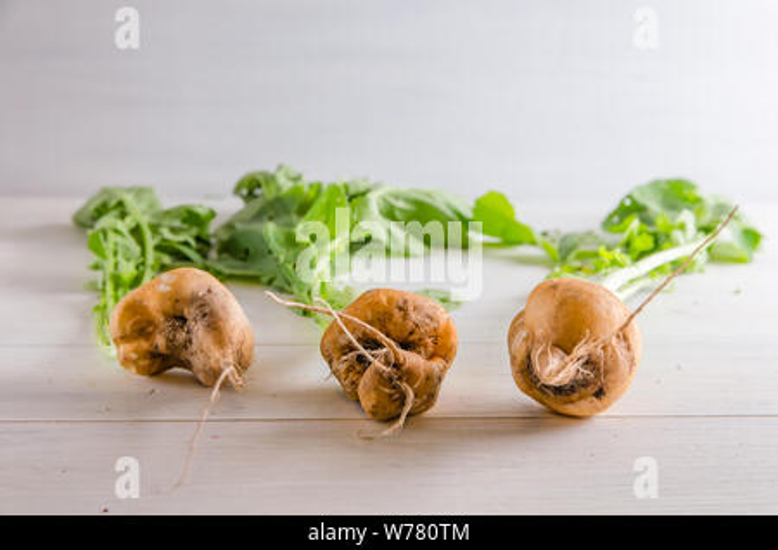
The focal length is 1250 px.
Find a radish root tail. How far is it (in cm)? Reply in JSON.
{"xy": [206, 414], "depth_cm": 56.2}
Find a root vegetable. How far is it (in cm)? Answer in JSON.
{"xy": [583, 339], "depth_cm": 54.3}
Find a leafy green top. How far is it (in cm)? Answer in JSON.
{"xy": [137, 243], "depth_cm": 75.4}
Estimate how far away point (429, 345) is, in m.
0.567
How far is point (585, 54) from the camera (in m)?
1.041
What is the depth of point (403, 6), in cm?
101.0
